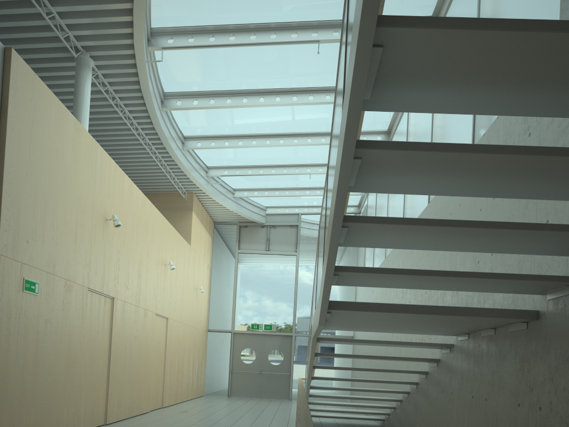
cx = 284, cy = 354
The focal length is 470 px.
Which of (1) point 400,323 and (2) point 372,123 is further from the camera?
(2) point 372,123

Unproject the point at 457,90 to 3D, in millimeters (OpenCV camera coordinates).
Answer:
(650, -994, 1779)

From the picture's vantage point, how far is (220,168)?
12014 millimetres

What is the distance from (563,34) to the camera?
1461mm

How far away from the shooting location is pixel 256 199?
47.8ft

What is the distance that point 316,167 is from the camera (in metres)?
11.9

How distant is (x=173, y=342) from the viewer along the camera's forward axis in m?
11.2

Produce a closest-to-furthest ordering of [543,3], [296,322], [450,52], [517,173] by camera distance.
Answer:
[450,52] < [517,173] < [543,3] < [296,322]

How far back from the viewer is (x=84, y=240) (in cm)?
644

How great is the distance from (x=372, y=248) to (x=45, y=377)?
8.86 metres

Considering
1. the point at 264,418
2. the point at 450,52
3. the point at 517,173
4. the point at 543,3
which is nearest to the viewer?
the point at 450,52

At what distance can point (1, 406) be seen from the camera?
4.81 metres

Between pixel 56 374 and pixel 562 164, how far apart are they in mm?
5682

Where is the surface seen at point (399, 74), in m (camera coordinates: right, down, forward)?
(0.41, -1.01, 1.70)

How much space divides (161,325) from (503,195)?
880 cm

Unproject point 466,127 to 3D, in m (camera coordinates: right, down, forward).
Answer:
(2.03, -2.54, 5.26)

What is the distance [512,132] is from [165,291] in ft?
25.8

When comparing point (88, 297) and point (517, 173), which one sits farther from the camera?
point (88, 297)

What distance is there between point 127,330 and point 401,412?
191 inches

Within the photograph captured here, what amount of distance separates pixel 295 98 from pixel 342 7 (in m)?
2.36

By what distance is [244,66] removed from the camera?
7771mm

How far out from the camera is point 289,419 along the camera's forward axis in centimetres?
970

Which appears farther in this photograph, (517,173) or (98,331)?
(98,331)
